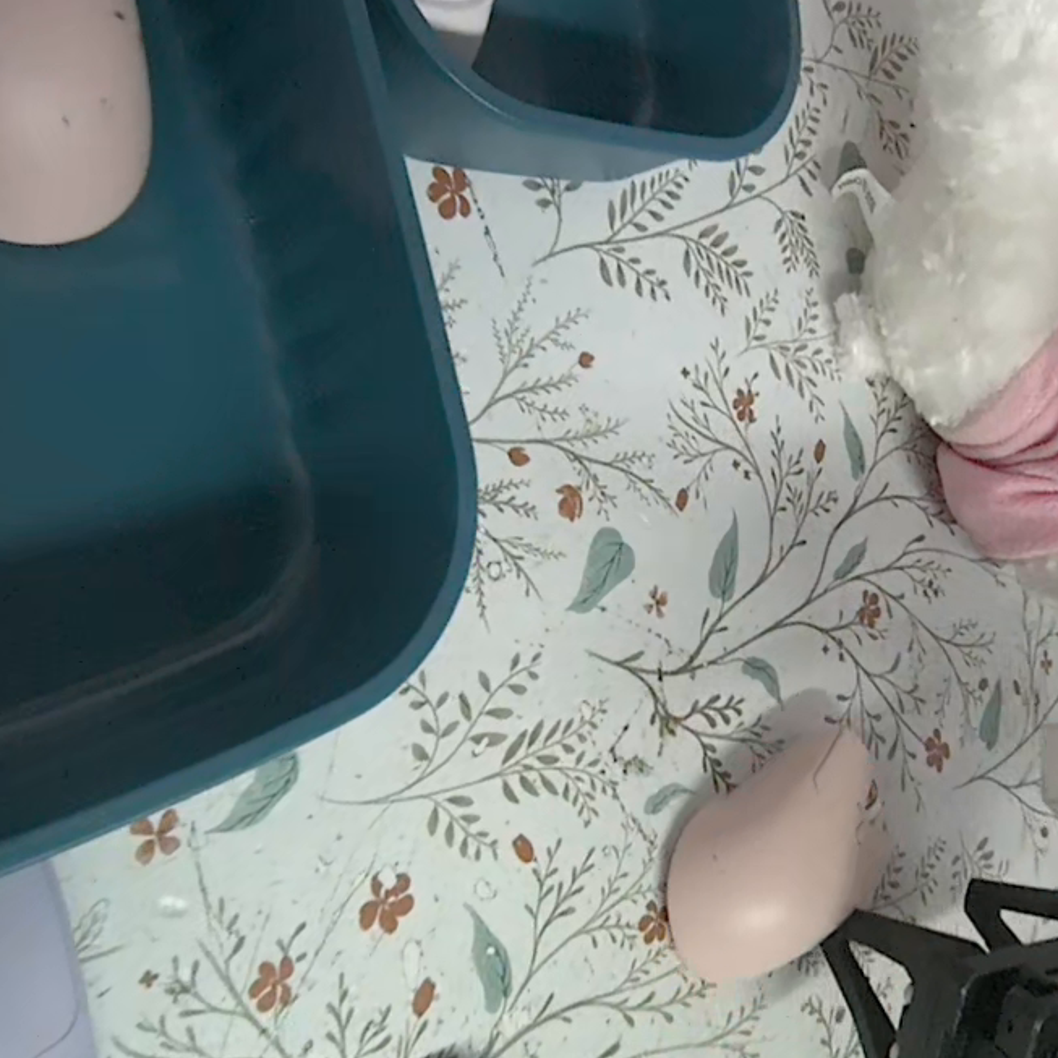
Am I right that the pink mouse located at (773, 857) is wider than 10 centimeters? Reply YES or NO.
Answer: NO
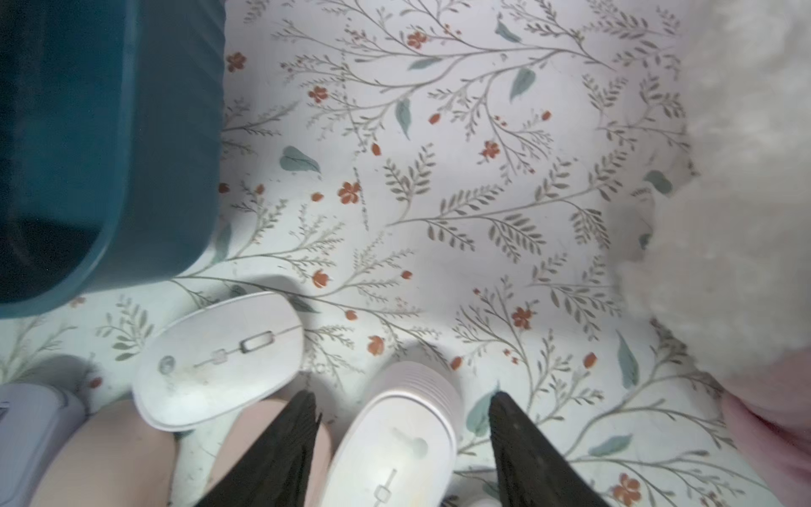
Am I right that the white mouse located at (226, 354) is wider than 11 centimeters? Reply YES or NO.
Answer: NO
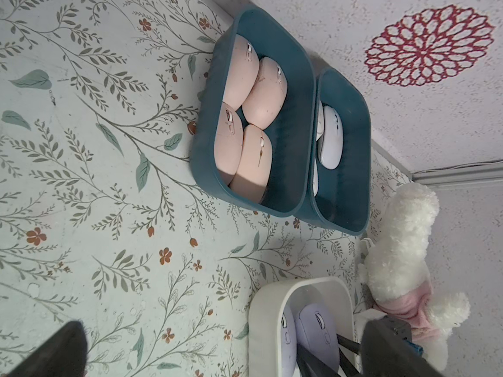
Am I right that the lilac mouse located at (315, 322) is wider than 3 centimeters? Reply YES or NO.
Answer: YES
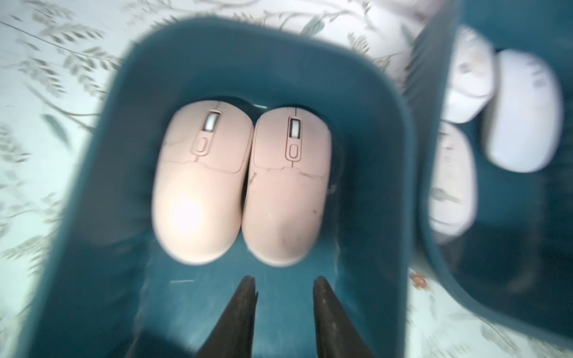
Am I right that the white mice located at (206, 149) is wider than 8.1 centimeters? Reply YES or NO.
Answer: NO
